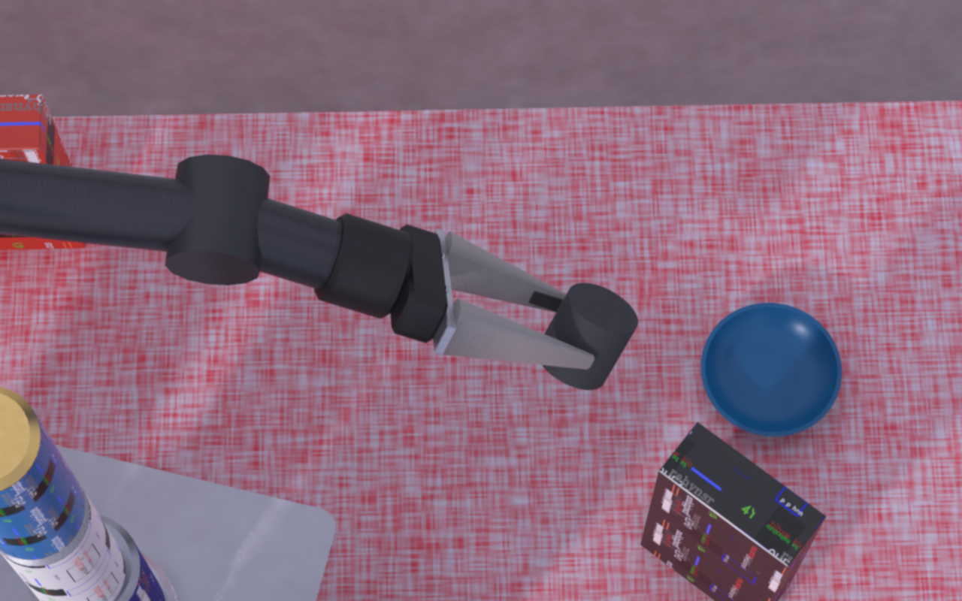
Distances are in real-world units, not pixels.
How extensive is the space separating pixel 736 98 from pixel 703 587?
643 mm

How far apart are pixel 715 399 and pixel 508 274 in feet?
0.570

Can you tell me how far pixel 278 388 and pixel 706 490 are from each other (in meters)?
0.337

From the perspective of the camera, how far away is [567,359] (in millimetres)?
1392

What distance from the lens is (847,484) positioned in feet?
4.899

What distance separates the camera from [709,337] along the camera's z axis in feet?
4.952

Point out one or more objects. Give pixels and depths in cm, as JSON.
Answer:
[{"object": "bowl", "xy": [771, 369], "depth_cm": 151.6}, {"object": "cylinder", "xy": [591, 332], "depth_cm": 139.3}]

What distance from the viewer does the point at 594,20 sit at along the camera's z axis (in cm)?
184.5

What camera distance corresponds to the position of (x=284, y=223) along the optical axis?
1.344 meters

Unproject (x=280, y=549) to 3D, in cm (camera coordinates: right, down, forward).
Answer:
(-12.9, 16.0, 147.8)

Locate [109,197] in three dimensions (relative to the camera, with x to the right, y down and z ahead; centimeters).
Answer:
(-21.3, -5.9, 131.3)

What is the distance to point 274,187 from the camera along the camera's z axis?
61.71 inches

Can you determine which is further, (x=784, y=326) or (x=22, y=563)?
(x=784, y=326)

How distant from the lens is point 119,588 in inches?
51.21

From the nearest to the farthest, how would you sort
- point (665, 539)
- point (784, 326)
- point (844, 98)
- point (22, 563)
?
point (22, 563)
point (665, 539)
point (784, 326)
point (844, 98)

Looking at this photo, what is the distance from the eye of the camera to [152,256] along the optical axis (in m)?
1.550

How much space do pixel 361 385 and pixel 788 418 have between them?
0.923ft

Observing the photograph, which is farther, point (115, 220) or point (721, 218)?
point (721, 218)
